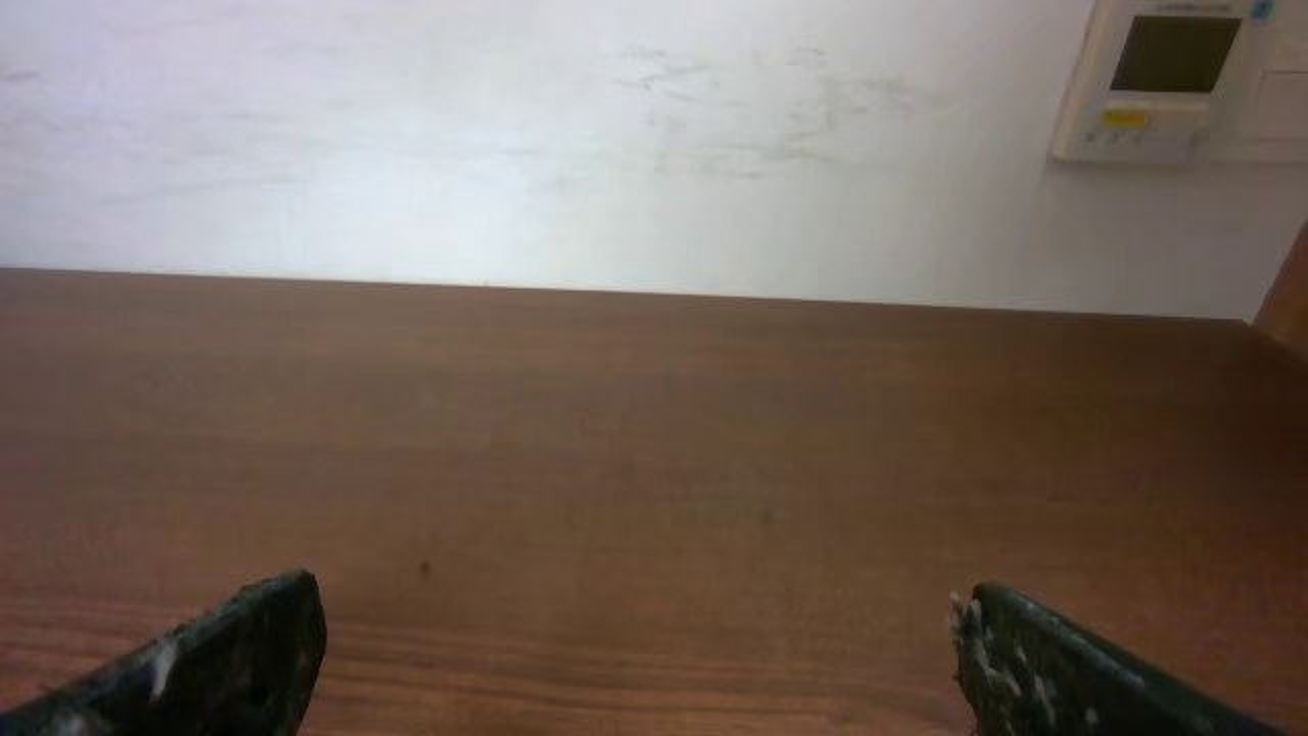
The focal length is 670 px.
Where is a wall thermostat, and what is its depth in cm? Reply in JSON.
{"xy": [1170, 54], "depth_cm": 50.5}
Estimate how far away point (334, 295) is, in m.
0.598
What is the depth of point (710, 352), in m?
0.528
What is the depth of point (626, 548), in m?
0.338
